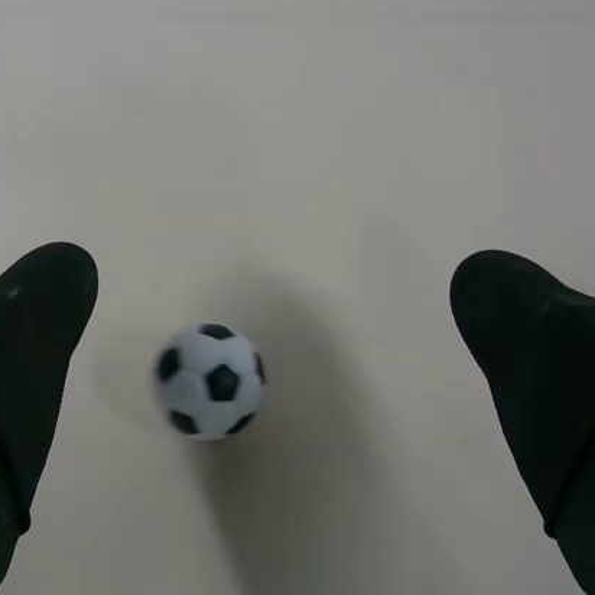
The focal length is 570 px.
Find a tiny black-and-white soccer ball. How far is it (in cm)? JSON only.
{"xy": [210, 383], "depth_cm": 11.0}
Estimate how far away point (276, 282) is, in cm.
13.2
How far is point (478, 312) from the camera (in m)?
0.09
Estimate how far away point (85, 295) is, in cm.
9.8
